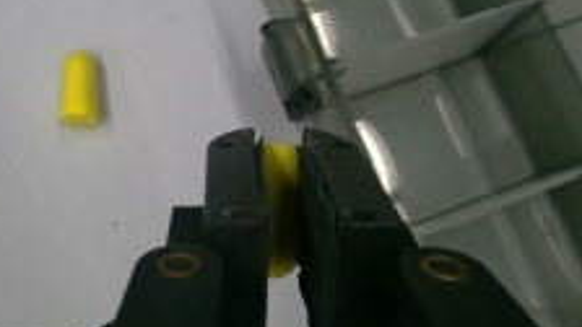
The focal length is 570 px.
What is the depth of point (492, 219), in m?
0.18
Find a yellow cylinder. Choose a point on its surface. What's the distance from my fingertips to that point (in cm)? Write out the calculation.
Where the fingertips would meet: pixel (264, 165), depth ~ 11.2 cm
Yellow cylinder: pixel (81, 79), depth ~ 18.4 cm
Ahead = object depth - fingertip depth = 18.4 - 11.2 = 7.2 cm
Right of the fingertips ~ -5.4 cm
Down from the fingertips ~ -2.4 cm
Distance = sqrt(ahead**2 + right**2 + down**2) = sqrt(7.2**2 + (-5.4)**2 + (-2.4)**2) = 9.3 cm
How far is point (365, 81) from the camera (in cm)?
17.6
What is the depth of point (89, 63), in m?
0.19
